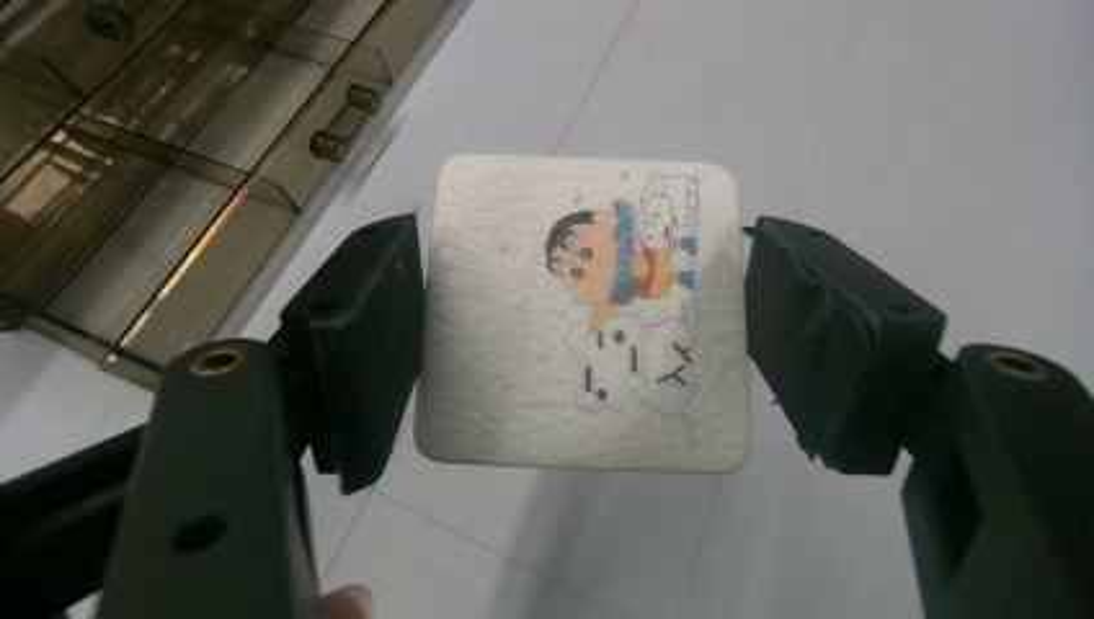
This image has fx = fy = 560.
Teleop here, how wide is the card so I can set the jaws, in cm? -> Best guess: 5.6 cm.
